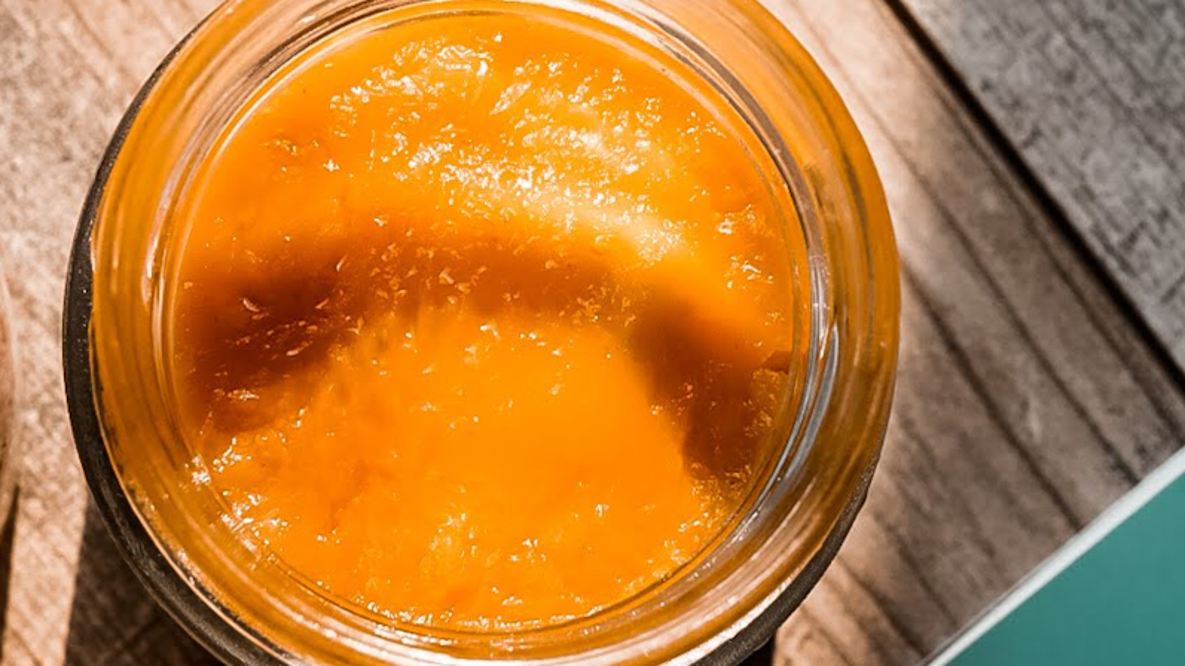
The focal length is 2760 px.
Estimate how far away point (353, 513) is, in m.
0.24
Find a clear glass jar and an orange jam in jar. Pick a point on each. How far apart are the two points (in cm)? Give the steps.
Clear glass jar: at (533, 657), depth ≈ 24.0 cm
Orange jam in jar: at (482, 324), depth ≈ 24.3 cm
Difference across the image ≈ 2.9 cm
Depth difference = 24.3 - 24.0 = 0.3 cm
Straight-line distance = √(difference across the image² + depth difference²) = √(2.9² + 0.3²) = 2.9 cm
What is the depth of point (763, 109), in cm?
25.1
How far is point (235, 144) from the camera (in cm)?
24.8
